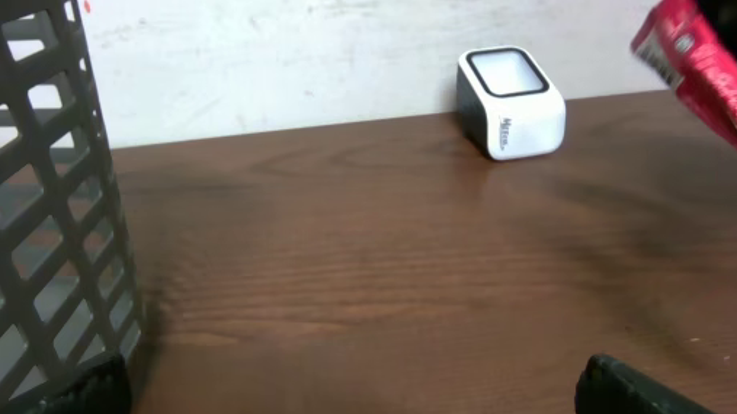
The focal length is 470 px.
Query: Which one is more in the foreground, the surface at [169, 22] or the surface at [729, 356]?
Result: The surface at [729, 356]
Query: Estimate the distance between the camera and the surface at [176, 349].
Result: 31.1 centimetres
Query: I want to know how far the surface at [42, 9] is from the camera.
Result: 16.8 centimetres
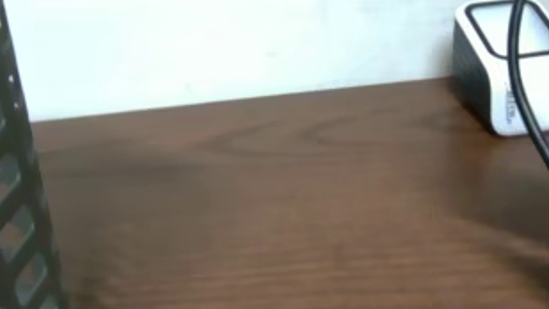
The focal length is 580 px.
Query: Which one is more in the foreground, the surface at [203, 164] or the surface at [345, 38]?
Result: The surface at [203, 164]
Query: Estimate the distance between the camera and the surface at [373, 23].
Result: 59.2 centimetres
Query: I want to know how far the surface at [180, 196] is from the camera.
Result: 46.7 centimetres
